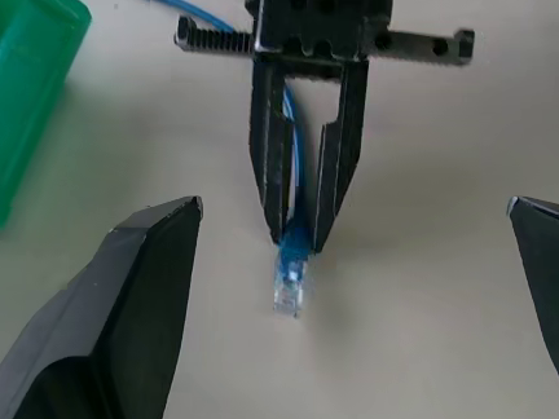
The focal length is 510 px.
distance camera to the surface at [122, 230]: 8 cm
depth of the surface at [146, 184]: 23 cm
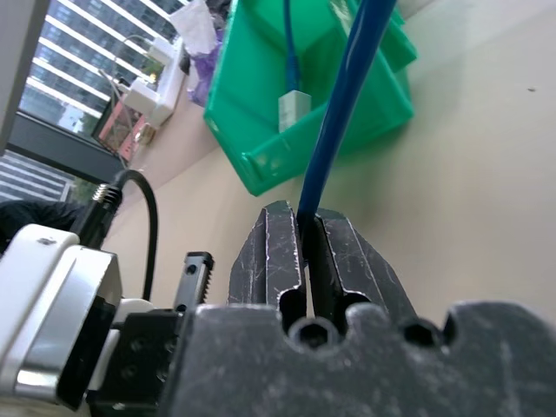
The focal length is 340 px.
distance camera to the surface at [120, 138]: 91 cm
depth of the surface at [375, 210]: 19 cm
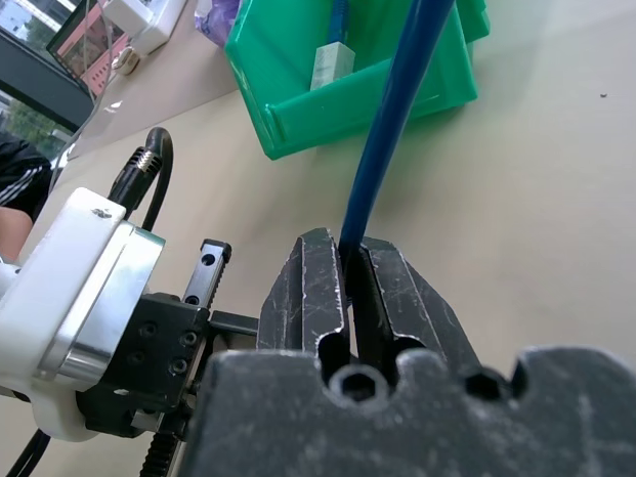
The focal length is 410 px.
distance camera to the surface at [34, 77]: 111 cm
depth of the pale connector located at [334, 67]: 25 cm
